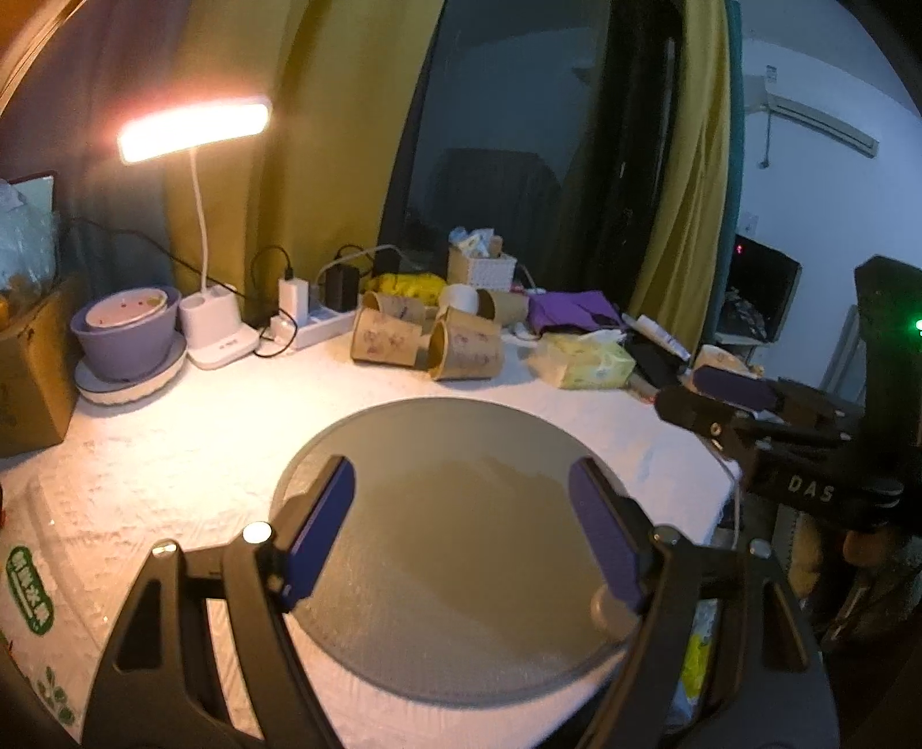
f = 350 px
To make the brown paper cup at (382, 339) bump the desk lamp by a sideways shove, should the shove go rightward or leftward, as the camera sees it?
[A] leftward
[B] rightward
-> A
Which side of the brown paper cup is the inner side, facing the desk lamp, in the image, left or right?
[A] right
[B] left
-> B
